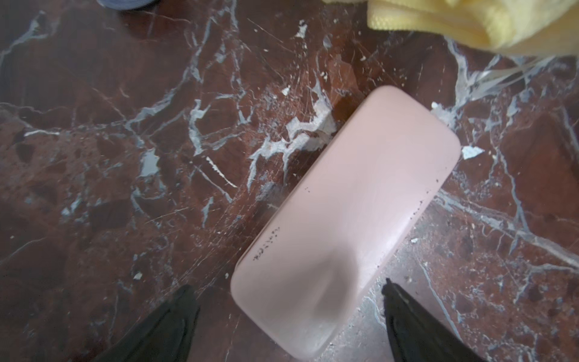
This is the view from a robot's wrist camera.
> Is the width of the case near (344, 204) above 0.2 meters?
No
> Please tell me how long the case near (344, 204) is. Answer in metres.
Approximately 0.160 meters
